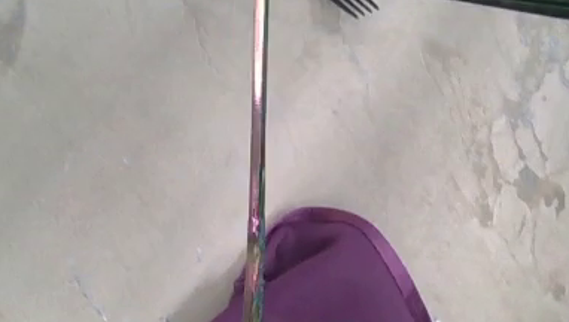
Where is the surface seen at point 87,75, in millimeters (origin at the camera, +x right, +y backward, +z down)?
(-95, -319, -40)

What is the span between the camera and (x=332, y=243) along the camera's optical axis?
31.1 centimetres

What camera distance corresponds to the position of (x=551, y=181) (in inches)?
17.45

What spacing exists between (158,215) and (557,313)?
27.9 cm

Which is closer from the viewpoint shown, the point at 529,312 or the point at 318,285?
the point at 318,285

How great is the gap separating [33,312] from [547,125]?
35.4 cm

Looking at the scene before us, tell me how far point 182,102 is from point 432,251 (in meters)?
0.173

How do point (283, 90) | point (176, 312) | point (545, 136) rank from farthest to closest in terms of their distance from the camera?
1. point (545, 136)
2. point (283, 90)
3. point (176, 312)

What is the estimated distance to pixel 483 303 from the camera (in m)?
0.395

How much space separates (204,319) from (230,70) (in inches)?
5.21

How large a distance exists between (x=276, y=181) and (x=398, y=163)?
0.273ft

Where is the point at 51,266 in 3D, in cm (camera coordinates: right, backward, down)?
(-10.6, -29.1, 4.8)

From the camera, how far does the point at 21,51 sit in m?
0.308

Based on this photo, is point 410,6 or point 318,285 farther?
point 410,6

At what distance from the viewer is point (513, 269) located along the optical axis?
0.412 metres

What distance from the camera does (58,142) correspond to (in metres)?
0.306

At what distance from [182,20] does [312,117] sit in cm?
8.7

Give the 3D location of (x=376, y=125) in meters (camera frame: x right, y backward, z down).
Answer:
(0.055, -0.386, -0.020)

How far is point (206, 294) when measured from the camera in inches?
12.57

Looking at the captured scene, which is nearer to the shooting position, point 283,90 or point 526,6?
point 526,6

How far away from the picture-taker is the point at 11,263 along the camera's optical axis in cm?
28.4

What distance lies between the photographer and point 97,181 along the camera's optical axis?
309 millimetres

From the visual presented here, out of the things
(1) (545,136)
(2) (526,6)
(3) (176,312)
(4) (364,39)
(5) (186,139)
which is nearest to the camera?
(2) (526,6)
